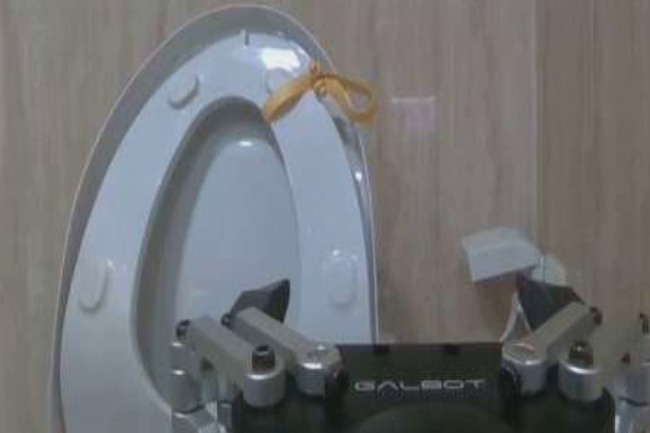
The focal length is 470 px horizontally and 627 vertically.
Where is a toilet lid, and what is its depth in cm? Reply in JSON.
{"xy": [206, 203], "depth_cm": 63.2}
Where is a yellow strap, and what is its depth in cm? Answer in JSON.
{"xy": [319, 82], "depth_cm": 61.7}
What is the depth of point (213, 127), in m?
0.637
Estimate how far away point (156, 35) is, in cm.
89.0
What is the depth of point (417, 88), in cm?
89.1
